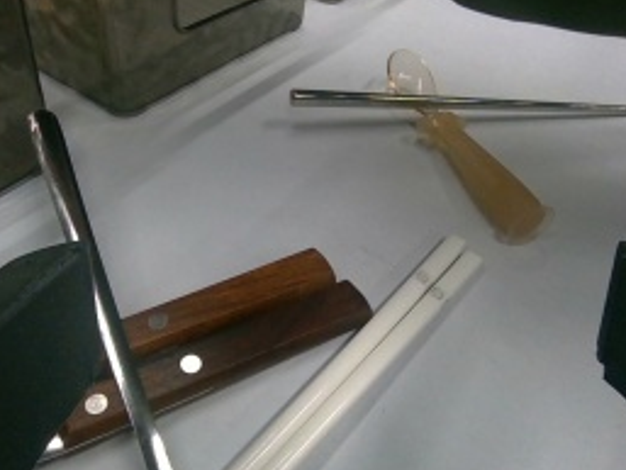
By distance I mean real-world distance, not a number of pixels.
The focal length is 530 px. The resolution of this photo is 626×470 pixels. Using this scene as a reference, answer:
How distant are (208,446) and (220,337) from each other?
0.031m

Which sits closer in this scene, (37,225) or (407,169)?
(37,225)

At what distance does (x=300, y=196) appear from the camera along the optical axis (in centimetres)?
21.8

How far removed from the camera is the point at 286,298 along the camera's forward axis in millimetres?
172

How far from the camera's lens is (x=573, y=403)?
0.168 meters

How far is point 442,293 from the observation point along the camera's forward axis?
0.189 m

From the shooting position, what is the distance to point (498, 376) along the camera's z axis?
171mm

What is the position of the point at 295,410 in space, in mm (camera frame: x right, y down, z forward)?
(-5, 50, 150)

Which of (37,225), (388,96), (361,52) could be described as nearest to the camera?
(37,225)

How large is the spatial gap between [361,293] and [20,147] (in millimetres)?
136

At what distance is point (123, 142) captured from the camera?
226mm

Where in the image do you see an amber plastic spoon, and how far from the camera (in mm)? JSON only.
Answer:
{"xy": [476, 176], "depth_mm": 230}

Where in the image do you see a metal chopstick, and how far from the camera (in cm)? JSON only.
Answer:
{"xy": [476, 103], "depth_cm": 28.3}

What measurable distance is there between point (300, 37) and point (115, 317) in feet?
0.745

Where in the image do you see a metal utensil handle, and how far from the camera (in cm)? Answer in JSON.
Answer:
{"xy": [120, 349], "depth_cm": 14.6}

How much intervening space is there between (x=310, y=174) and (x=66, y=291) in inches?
6.35

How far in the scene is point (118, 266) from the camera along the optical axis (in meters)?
0.179

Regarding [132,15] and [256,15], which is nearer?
[132,15]

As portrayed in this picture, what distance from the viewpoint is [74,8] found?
0.208m

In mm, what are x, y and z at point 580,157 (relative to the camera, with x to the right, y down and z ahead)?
(136, -40, 270)
